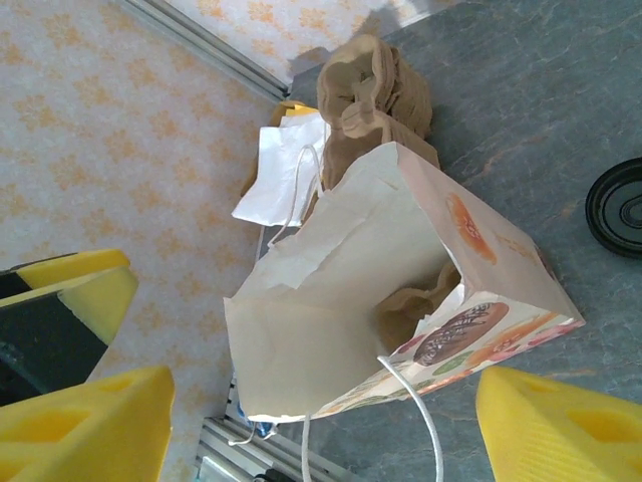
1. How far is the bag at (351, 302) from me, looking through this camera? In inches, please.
About 17.2in.
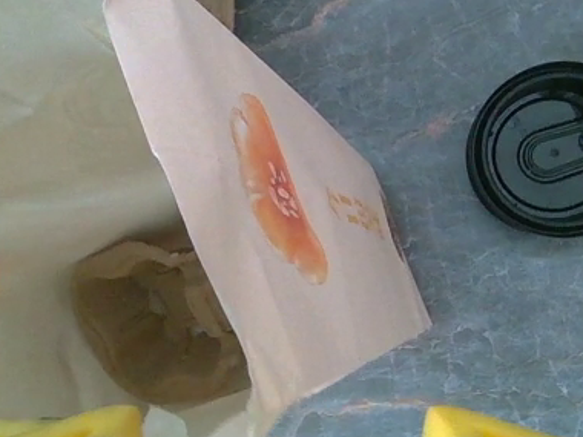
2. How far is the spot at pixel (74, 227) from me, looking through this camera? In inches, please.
About 11.7in.
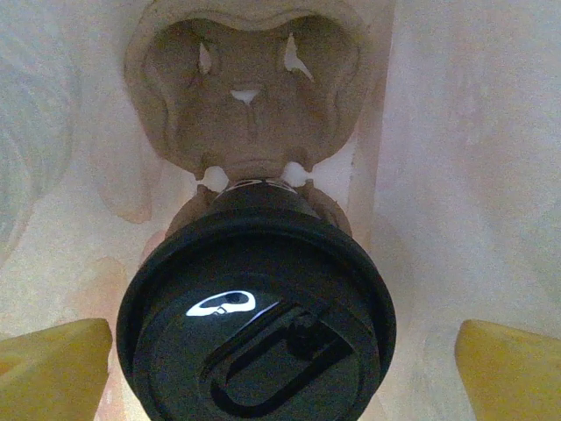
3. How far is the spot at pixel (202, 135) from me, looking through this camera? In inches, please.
About 5.4in.
